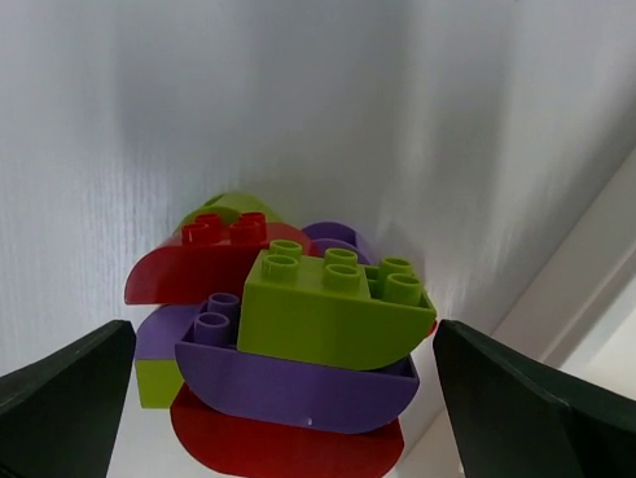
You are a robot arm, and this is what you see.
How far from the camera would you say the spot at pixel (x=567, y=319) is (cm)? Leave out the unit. 17.8
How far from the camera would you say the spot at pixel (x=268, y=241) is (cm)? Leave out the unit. 16.2
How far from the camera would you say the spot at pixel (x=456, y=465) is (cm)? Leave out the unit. 18.7
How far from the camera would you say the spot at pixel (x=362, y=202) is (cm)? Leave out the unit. 21.2
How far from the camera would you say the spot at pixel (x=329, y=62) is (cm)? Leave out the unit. 19.9
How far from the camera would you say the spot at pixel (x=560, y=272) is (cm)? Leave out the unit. 20.4
